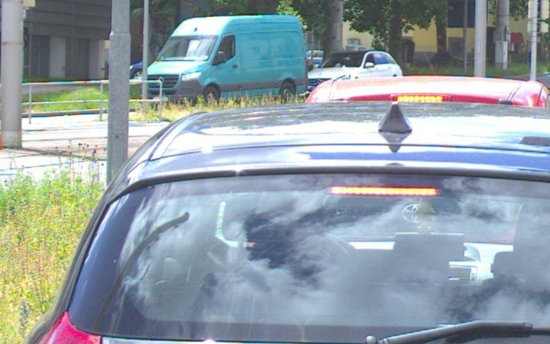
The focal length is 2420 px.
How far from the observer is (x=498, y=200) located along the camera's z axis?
467cm

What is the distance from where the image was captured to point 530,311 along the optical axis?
4.88 m

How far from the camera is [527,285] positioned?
16.4 feet

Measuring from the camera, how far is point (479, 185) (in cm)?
479

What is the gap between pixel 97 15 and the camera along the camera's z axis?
7958 centimetres

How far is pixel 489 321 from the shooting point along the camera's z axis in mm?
4990

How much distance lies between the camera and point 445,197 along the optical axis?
4448 millimetres

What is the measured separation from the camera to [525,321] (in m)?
4.98

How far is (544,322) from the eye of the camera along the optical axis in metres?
4.99

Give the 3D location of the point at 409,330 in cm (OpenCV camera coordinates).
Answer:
(26, 31, 474)
